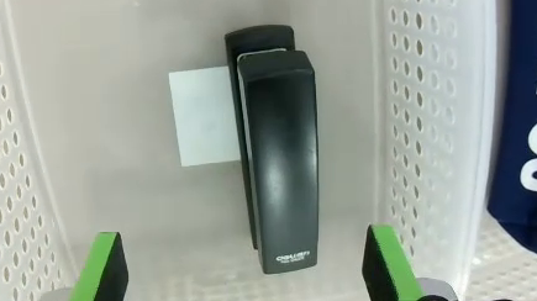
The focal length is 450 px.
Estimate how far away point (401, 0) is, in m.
0.194
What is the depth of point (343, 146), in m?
0.235
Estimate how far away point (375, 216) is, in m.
0.250
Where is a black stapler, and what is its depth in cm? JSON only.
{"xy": [274, 163], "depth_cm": 18.1}
